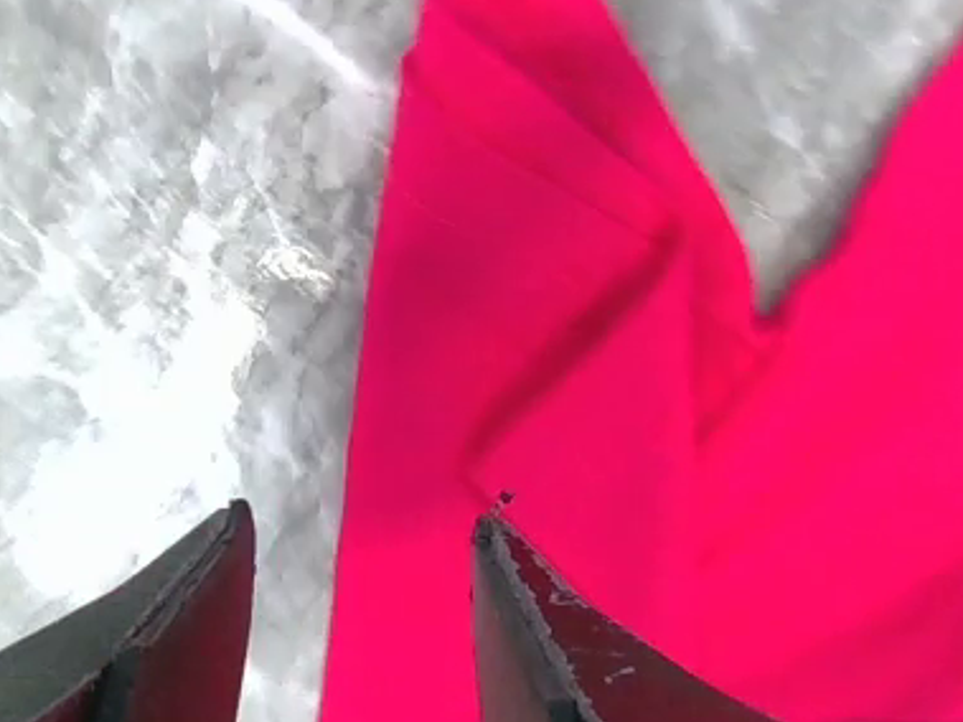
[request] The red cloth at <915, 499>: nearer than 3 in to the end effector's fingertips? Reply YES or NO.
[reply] NO
